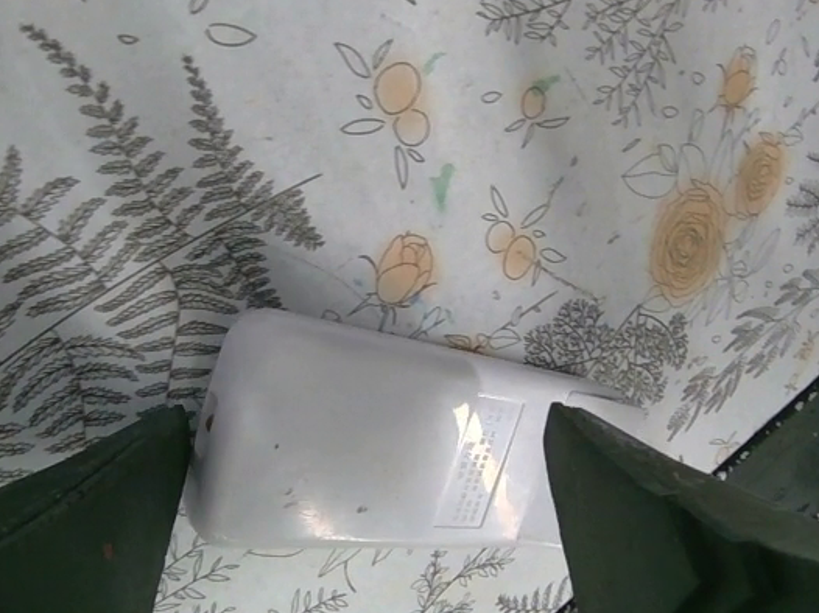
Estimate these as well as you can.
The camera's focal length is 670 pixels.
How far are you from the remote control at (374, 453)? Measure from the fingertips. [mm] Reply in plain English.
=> From the end effector fingertips to the remote control at (374, 453) it is 14 millimeters.
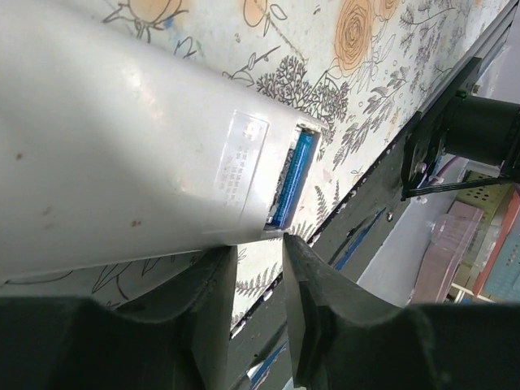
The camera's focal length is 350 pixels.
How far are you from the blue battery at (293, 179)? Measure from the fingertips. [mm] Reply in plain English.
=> From the end effector fingertips to the blue battery at (293, 179) it is 31 millimeters.
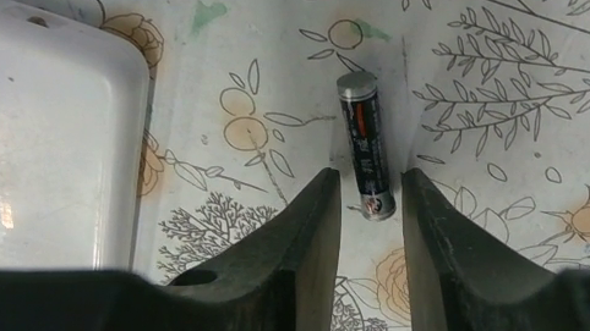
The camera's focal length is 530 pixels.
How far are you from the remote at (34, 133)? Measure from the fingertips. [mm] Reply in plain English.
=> From the end effector fingertips to the remote at (34, 133) it is 87 millimeters.
